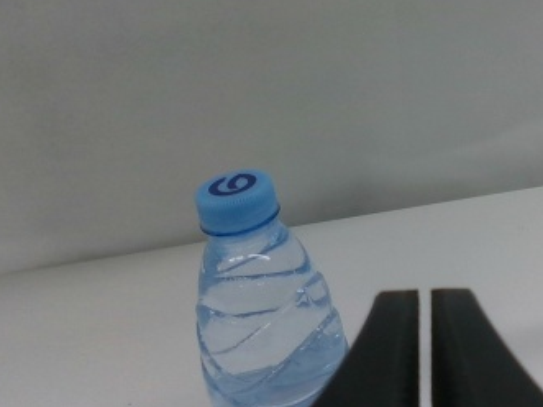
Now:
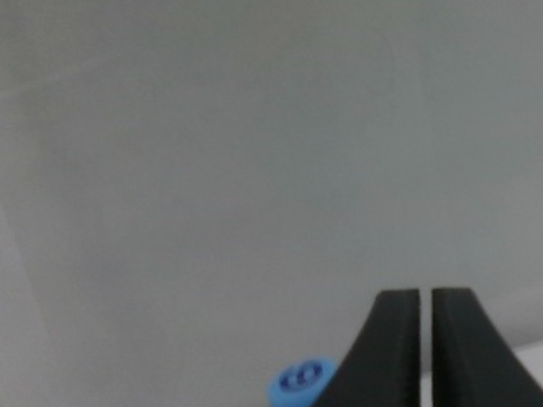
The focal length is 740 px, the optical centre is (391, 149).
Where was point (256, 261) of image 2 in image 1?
[194, 85]
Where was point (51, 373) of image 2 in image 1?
out of view
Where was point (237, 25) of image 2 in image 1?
out of view
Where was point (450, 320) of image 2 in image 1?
on the gripper
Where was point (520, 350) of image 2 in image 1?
[455, 204]
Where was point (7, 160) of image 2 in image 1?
out of view
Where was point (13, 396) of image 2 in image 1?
out of view
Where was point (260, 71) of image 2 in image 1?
out of view
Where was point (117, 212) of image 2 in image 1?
[45, 13]
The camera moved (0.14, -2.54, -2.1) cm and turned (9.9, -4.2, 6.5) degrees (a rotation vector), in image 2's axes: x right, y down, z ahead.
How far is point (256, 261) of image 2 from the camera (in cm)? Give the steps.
Same point in image 1: (194, 85)
Lens distortion: small
Corrected for the turn = (194, 85) rotated by (-9.9, 4.2, -6.5) degrees = (252, 232)
Disparity in y = 232 - 261 = -29 px
Pixels from centre = 232 - 149 = 83 px
Depth = (focal length * move down - pixels from centre * move ahead) / disparity = (740 * (-2.54) - 83 * (-2.1)) / (-29) = (-1879.6 - (-174.3)) / (-29) = -1705.3 / (-29) = 58.8 cm
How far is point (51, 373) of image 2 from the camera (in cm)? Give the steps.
Same point in image 1: out of view, so can't triangulate
Depth ~ 59.4 cm
